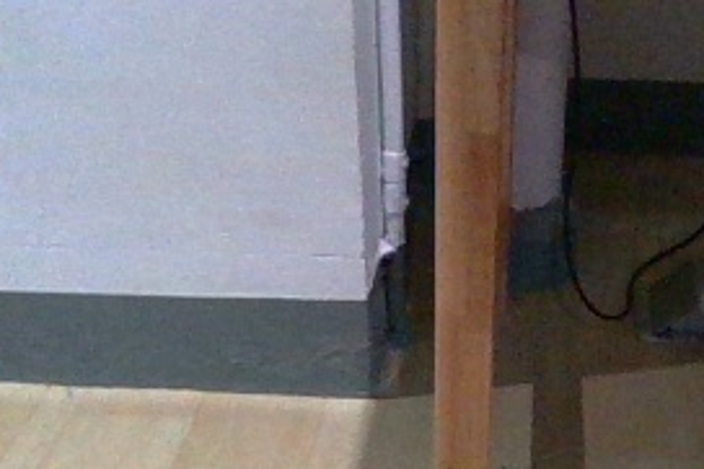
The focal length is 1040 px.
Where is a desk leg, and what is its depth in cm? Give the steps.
Pixel: (477, 151)
Opposite edges: (436, 160), (508, 160)
Apparent size = 508 − 436 = 72 px
Real size ≈ 4.4 cm
Distance = focal length × real size ÷ apparent size = 1040 × 4.4 ÷ 72 = 63.6 cm
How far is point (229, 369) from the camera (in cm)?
105.6
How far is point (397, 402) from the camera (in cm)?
101.9
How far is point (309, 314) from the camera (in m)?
1.026
